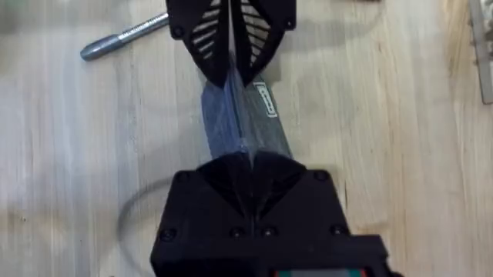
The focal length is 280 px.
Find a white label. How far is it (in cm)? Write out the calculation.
Position in the image: (259, 85)
Opposite edges: (258, 82), (274, 117)
Size in pixels = √((274 - 258)² + (117 - 82)²) = 38 px
True size ≈ 3.5 cm
Depth = focal length × true size / size in pixels = 280 × 3.5 / 38 = 25.8 cm
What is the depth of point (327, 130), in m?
0.320
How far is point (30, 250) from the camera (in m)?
0.297
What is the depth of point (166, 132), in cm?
31.1
